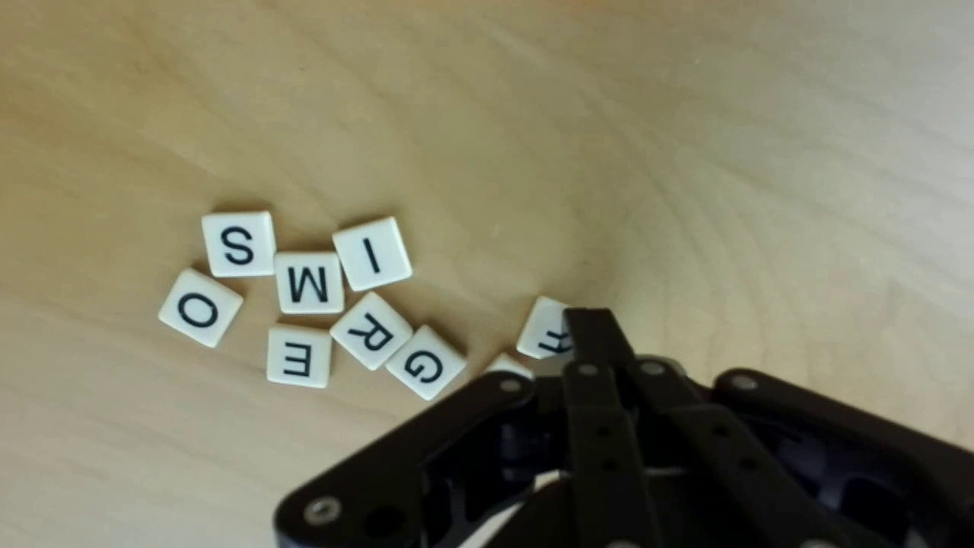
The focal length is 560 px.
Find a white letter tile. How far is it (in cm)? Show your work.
Position in the image: (542, 336)
Edge pixels: (538, 359), (561, 303)
Size in the image = sqrt((561 - 538)^2 + (359 - 303)^2) = 61 px
Real size: about 1.9 cm
Depth = focal length * real size / size in the image = 560 * 1.9 / 61 = 17.4 cm
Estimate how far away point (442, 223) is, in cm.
16.4
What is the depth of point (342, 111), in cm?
15.4
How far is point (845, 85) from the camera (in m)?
0.15
